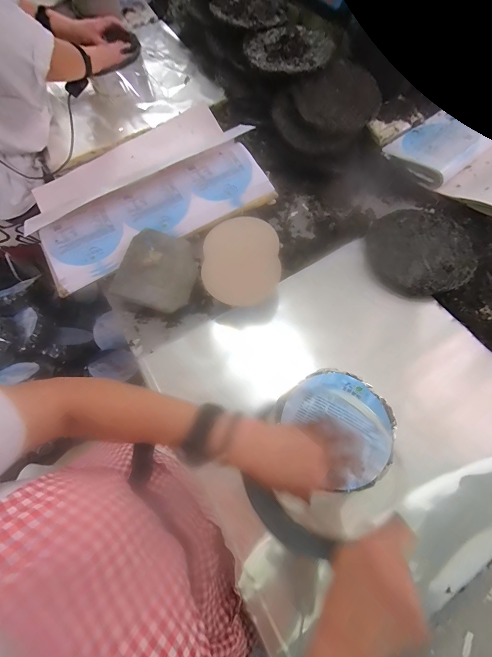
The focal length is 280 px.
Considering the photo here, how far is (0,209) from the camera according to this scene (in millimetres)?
777

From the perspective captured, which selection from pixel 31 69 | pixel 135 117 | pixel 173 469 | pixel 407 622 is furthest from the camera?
pixel 135 117

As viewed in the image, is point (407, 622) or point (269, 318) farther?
point (269, 318)

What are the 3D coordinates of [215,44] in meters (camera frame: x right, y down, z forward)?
(-0.077, -0.721, 0.722)

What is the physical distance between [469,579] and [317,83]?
3.003 ft

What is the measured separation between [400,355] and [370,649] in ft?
1.295

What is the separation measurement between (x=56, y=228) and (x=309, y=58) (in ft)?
2.186

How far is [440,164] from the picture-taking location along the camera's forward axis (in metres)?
0.620

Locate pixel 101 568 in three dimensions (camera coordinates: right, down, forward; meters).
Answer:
(-0.092, 0.152, 0.180)

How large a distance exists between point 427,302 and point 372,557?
0.436m

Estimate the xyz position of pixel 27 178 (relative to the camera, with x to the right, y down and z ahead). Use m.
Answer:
(-0.582, -0.398, 0.756)

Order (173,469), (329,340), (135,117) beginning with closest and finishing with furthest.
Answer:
(173,469), (329,340), (135,117)

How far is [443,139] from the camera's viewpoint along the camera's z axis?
64.9cm

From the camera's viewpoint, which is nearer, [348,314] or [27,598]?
[27,598]

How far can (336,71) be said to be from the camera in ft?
2.137

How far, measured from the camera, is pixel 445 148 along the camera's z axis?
0.637 metres

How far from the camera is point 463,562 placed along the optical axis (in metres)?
0.391

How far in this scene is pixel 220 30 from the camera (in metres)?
0.711

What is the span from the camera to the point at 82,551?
0.178 meters

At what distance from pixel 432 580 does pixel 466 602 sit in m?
0.038

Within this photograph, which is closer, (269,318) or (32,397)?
(32,397)

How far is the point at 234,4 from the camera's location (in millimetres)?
712

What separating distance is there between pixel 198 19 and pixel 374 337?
0.927m
